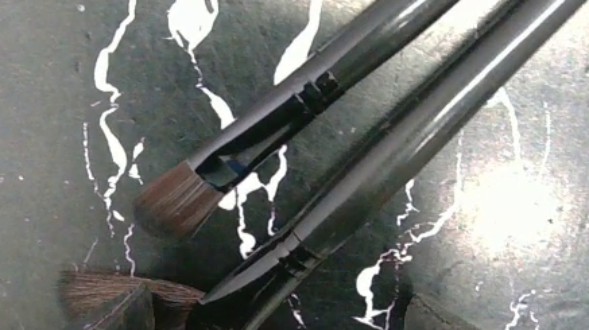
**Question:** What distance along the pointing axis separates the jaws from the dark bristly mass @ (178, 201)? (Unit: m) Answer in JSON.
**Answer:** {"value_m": 0.018}

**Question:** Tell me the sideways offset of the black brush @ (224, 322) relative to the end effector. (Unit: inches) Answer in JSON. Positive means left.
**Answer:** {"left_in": 0.6}

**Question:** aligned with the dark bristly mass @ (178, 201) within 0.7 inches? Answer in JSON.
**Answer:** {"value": false}

